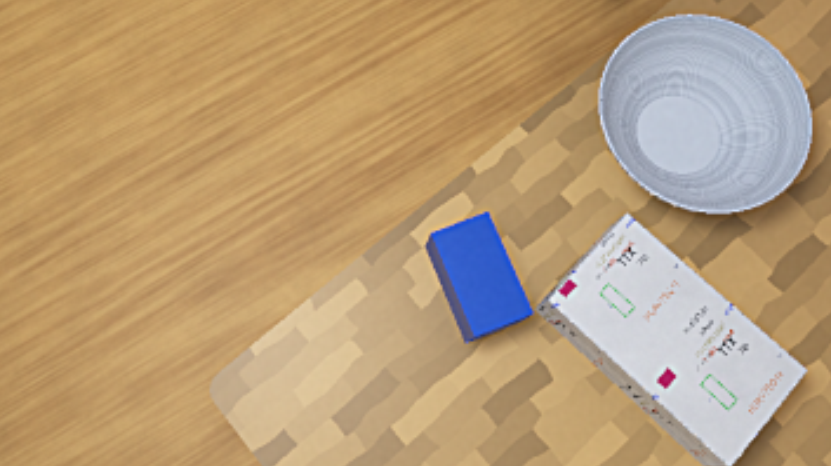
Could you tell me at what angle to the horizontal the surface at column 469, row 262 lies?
About 0 deg.
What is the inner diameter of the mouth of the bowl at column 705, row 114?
About 140 millimeters.
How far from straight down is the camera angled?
About 14 deg.
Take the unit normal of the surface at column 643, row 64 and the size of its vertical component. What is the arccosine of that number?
About 48 deg.
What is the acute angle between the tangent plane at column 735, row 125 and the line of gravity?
About 49 deg.
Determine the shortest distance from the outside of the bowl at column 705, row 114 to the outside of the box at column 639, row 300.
About 19 millimeters.
